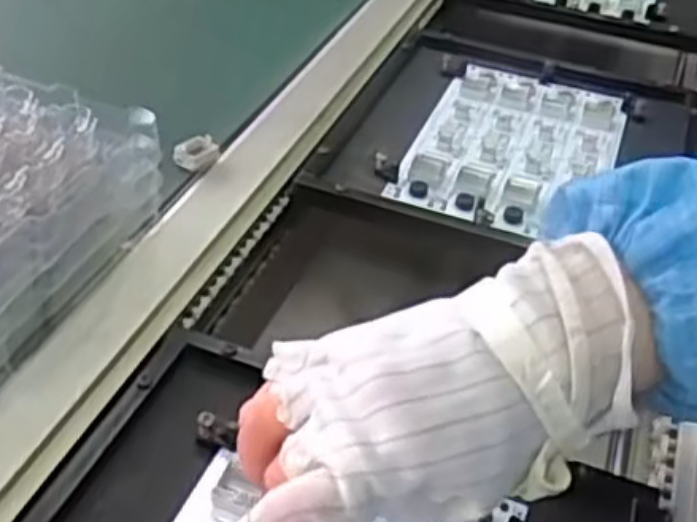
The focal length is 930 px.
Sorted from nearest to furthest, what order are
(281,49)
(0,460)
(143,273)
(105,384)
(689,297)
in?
1. (689,297)
2. (0,460)
3. (105,384)
4. (143,273)
5. (281,49)

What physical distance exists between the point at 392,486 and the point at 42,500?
15.2 centimetres

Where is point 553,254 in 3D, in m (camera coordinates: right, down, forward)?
(0.075, -0.002, 0.349)

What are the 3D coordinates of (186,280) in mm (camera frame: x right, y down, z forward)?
(-84, 10, 485)

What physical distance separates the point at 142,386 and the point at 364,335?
0.13 metres

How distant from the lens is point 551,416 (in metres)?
0.33

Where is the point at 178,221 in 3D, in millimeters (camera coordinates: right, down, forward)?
(-95, -22, 520)

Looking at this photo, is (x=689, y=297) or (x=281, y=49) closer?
(x=689, y=297)

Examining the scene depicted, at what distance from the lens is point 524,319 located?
33.2 cm

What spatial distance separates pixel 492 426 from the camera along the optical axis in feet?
1.04

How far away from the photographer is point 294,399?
337mm

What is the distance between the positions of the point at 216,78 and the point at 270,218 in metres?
0.47

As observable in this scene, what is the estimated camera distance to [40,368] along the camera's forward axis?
1.381ft

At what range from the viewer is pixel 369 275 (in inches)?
26.52

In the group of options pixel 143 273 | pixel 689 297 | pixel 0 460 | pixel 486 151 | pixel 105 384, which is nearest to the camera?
pixel 689 297

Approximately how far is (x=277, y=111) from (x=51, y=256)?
245mm

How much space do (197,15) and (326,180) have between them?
42.1 centimetres

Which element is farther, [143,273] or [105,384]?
[143,273]

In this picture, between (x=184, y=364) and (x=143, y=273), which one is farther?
(x=143, y=273)

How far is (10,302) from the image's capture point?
396mm

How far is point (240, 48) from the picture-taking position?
937mm

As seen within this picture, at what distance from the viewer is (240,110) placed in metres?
1.02

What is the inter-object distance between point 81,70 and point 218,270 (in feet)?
1.85
